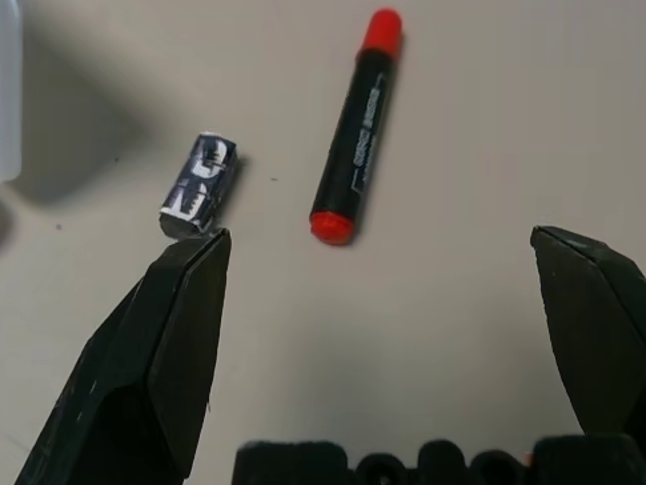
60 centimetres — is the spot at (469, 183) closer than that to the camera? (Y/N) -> Y
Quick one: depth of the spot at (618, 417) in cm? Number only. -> 8.4
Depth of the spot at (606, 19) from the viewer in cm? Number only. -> 28.1
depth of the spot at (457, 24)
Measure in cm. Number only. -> 26.8
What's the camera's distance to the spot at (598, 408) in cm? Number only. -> 9.0
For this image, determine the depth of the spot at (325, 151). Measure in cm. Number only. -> 23.0
